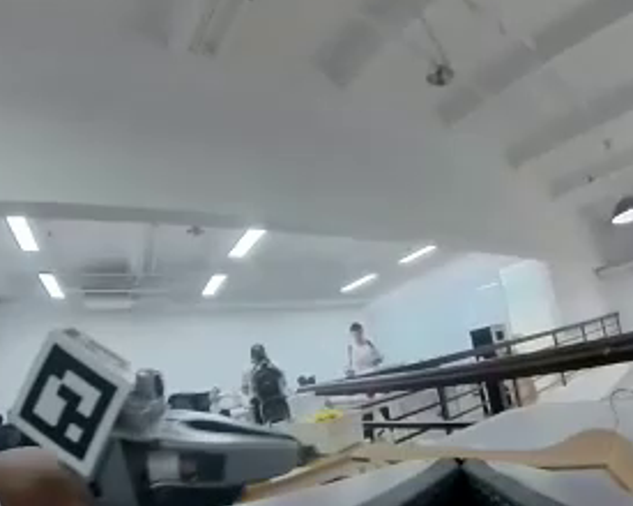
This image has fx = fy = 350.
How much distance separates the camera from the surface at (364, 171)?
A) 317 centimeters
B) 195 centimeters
A
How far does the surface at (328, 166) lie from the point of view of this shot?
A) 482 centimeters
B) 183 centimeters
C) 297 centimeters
C
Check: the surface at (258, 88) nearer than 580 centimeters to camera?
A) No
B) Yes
B
